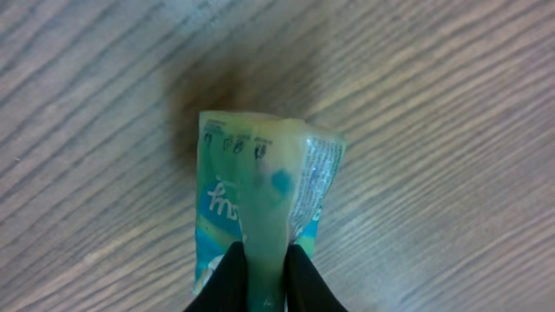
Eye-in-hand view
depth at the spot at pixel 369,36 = 14.2cm
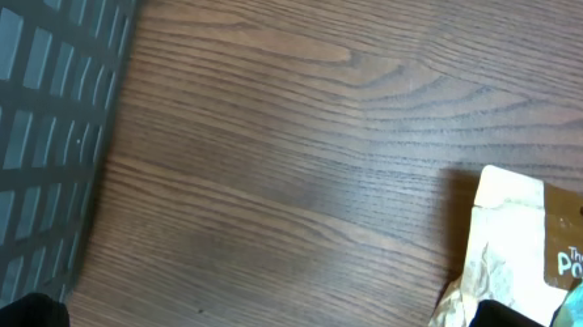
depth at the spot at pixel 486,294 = 27.9cm
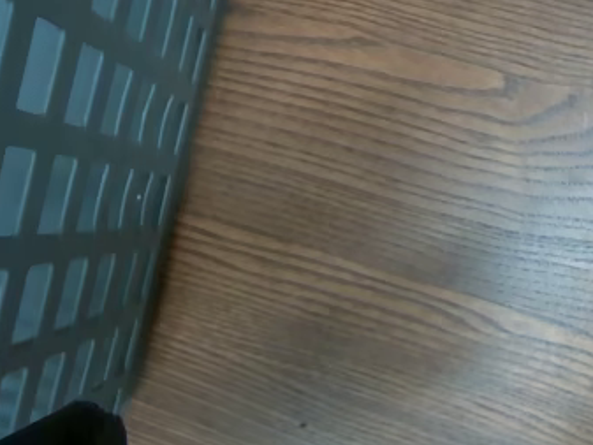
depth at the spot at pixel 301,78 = 32.3cm
